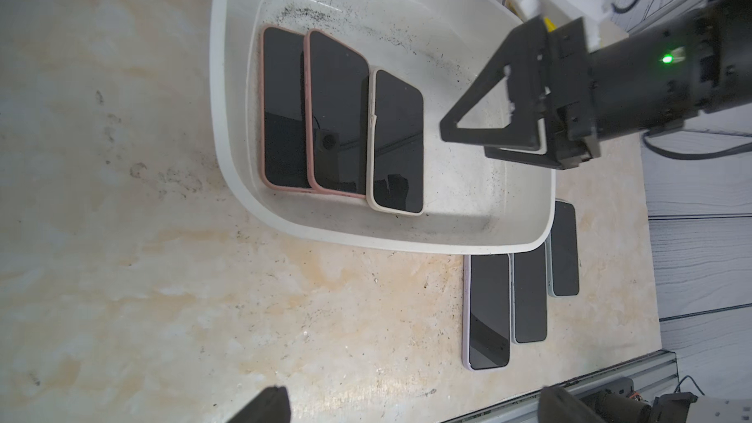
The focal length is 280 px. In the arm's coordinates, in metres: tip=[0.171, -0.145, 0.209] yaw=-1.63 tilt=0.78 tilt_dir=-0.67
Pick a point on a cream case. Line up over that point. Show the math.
Cream case: at (397, 142)
Where the gripper would land: (301, 317)
Offset right in the picture ~ 0.084 m
Offset up in the picture ~ 0.169 m
Picture right, in the arm's axes = (cos(yaw), sin(yaw)) = (cos(-1.63), sin(-1.63)) = (-0.059, -0.998)
Picture up, in the arm's axes = (-sin(yaw), cos(yaw)) = (0.998, -0.059)
Move = offset right * picture right + offset up * picture up = 0.084 * (-0.059, -0.998) + 0.169 * (0.998, -0.059) = (0.164, -0.094) m
New position = tip + move = (0.171, -0.145) + (0.164, -0.094) = (0.335, -0.239) m
Distance to move = sqrt(0.164**2 + (-0.094)**2) = 0.189 m
Lined up before the move (within 0.02 m)? 0.189 >= 0.02, so no
